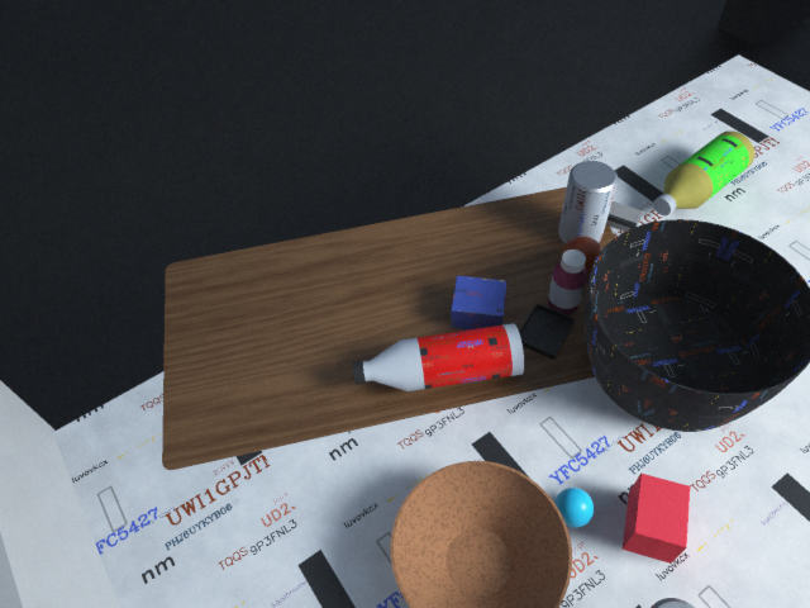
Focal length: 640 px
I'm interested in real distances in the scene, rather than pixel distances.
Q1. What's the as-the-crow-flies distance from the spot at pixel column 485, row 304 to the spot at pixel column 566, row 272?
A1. 4 inches

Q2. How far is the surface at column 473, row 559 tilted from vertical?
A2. 90 degrees

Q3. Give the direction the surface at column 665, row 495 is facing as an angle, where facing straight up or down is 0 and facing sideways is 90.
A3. 0 degrees

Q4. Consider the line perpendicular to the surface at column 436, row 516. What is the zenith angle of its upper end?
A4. 44 degrees

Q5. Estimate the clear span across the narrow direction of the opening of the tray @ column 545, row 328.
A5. 2 inches

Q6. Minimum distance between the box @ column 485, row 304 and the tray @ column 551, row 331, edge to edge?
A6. 1 inch

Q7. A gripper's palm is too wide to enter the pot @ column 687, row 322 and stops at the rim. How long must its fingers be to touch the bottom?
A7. 5 inches

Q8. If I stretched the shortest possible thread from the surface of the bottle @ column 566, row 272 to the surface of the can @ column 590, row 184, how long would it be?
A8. 3 inches

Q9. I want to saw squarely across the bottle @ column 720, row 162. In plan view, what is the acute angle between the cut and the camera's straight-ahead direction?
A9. 40 degrees

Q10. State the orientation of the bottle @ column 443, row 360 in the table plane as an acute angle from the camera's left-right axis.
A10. 8 degrees

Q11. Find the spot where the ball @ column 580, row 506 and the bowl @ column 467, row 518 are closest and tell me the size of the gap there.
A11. 1 inch

